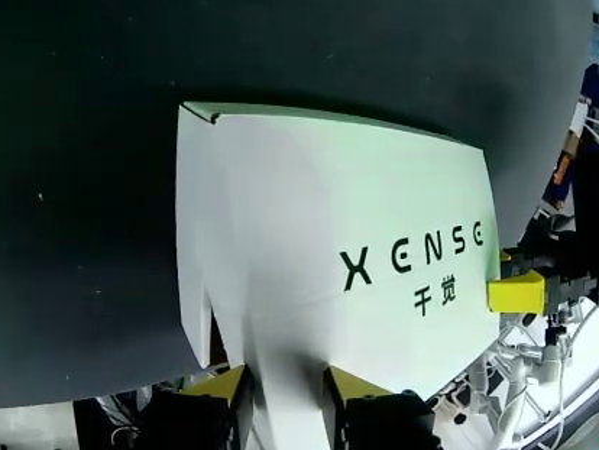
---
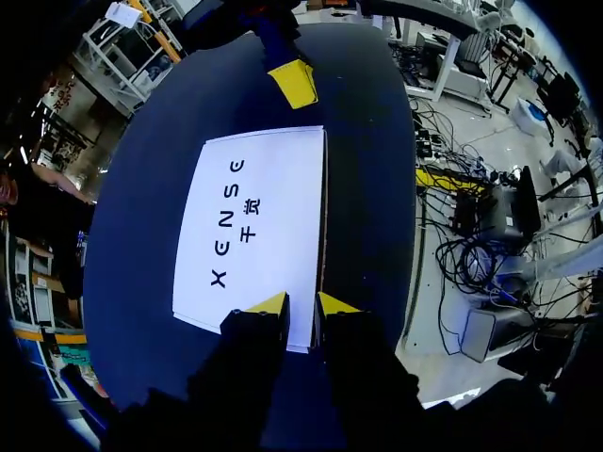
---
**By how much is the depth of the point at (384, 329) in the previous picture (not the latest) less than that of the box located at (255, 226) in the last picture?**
3.8 cm.

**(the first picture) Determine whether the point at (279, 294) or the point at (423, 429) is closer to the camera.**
The point at (423, 429).

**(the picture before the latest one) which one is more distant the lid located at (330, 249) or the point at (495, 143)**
The point at (495, 143).

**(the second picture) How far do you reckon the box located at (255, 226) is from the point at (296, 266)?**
4.6 cm.

